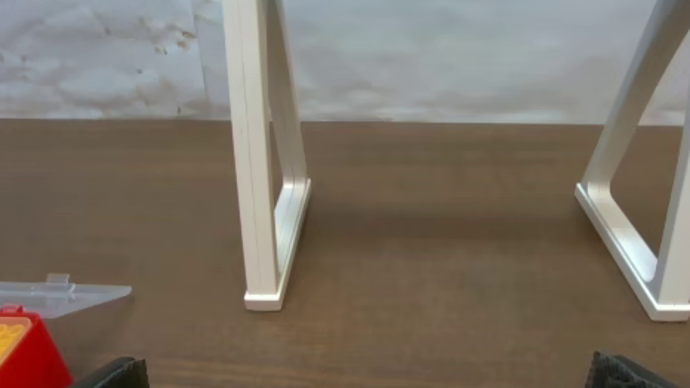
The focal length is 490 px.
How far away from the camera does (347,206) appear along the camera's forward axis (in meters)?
0.458

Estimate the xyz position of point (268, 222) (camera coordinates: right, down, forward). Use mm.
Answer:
(-51, 20, 329)

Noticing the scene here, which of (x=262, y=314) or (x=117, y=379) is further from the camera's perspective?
(x=262, y=314)

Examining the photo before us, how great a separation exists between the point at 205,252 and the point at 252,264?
8.5 centimetres

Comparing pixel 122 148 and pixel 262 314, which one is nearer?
pixel 262 314

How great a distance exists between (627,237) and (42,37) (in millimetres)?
680

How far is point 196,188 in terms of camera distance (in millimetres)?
494

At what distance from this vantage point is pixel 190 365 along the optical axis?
1.011 ft

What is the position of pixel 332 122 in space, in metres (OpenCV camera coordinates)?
(-0.015, -0.091, 0.625)

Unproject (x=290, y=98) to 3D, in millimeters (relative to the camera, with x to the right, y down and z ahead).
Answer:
(-43, -78, 402)

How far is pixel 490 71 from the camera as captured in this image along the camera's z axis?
0.588 metres

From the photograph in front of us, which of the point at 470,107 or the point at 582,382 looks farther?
the point at 470,107

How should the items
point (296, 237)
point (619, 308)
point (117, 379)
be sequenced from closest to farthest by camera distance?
point (117, 379), point (619, 308), point (296, 237)

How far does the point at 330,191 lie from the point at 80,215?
23.4 centimetres

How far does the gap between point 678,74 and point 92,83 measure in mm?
726

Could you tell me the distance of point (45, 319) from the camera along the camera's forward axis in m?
0.340

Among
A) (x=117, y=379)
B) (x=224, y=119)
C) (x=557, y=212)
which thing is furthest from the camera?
(x=224, y=119)

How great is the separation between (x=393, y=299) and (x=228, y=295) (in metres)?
0.122

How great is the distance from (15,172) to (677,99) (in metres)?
0.770

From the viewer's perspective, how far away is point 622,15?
54.5 cm

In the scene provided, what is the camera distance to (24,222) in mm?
453

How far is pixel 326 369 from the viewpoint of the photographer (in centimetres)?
30.1

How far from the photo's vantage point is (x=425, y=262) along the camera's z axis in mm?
385
